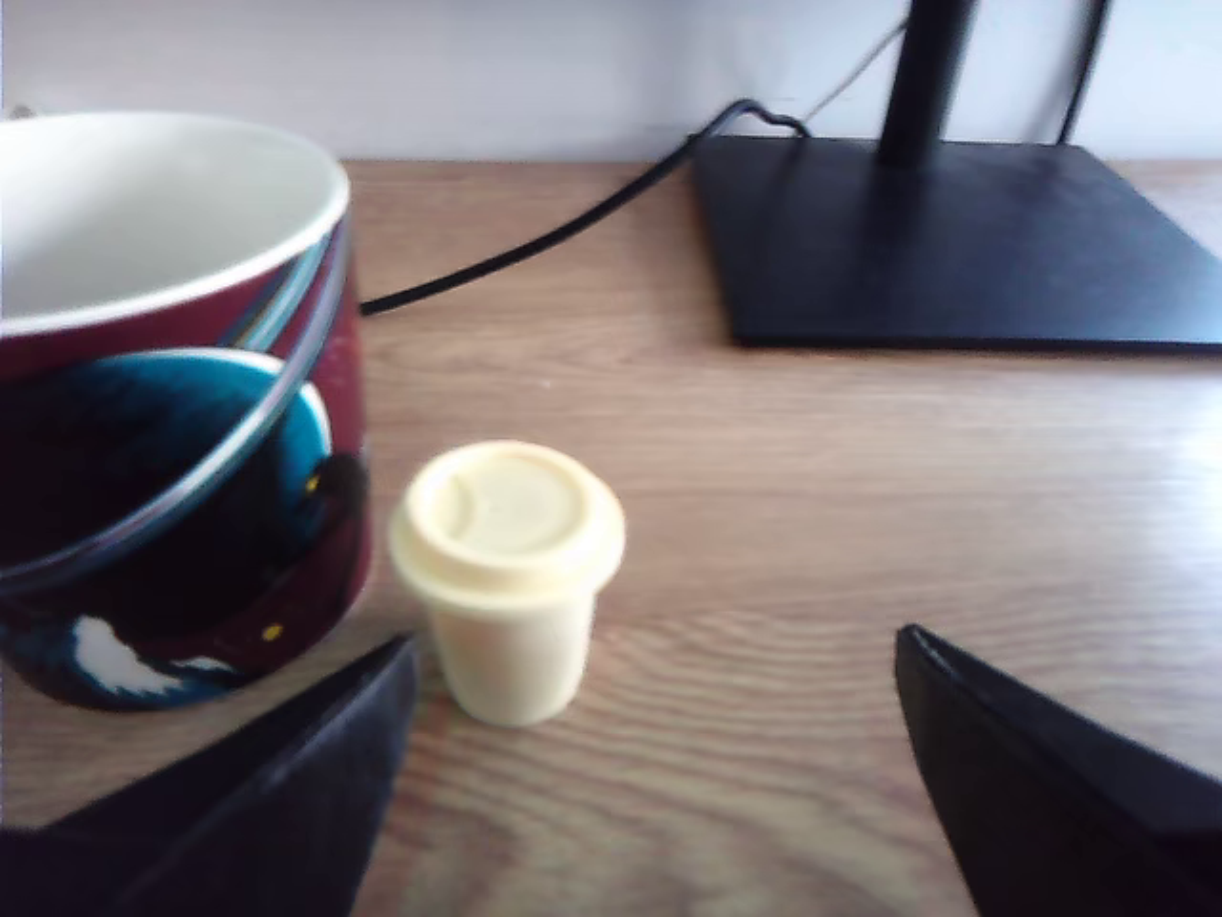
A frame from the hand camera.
Q1. will need to grip the cream capsule, how wide is it
A: 0.020 m
B: 0.060 m
C: 0.035 m
D: 0.011 m
A1. C

Q2. Distance from the table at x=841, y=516 to the dark red mug at x=172, y=404?
A: 0.145 m
B: 0.592 m
C: 0.293 m
D: 0.072 m
A2. A

Q3. Is the table farther from the camera than the cream capsule, or is it the other way around?
A: the table
B: the cream capsule
A3. A

